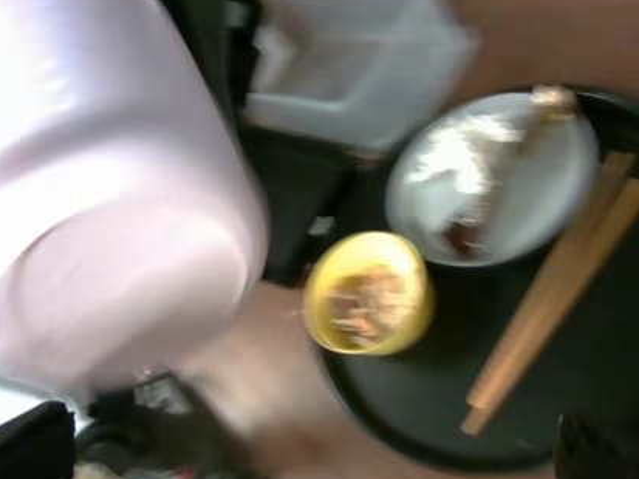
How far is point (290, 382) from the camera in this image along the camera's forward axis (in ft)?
1.752

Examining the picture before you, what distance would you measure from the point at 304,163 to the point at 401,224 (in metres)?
0.176

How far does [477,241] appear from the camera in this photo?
1.508ft

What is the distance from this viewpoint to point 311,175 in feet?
2.007

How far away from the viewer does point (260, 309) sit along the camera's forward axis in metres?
0.615

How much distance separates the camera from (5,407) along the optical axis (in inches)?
15.33

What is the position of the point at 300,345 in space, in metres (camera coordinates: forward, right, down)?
(0.549, -0.020, 0.116)

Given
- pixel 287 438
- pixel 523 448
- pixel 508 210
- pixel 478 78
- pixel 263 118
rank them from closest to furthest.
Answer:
pixel 523 448
pixel 508 210
pixel 287 438
pixel 478 78
pixel 263 118

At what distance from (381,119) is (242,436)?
37.9 cm

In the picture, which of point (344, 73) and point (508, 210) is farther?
point (344, 73)

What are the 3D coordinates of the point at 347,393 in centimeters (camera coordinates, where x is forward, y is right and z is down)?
(47.1, 2.6, 14.5)

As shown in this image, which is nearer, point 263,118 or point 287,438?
point 287,438

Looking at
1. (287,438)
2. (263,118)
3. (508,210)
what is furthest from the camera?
(263,118)

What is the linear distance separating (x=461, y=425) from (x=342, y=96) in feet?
1.542

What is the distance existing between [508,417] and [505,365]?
40 millimetres

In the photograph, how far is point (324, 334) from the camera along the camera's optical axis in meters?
0.479

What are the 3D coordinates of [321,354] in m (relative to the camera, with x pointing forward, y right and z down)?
(0.506, 0.002, 0.116)

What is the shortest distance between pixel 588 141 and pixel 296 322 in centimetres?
34.2

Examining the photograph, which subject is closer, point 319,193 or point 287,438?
point 287,438

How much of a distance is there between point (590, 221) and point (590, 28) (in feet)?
0.740

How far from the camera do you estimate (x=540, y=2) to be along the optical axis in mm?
563

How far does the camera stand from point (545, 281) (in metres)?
0.409

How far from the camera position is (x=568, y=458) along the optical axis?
0.091 m
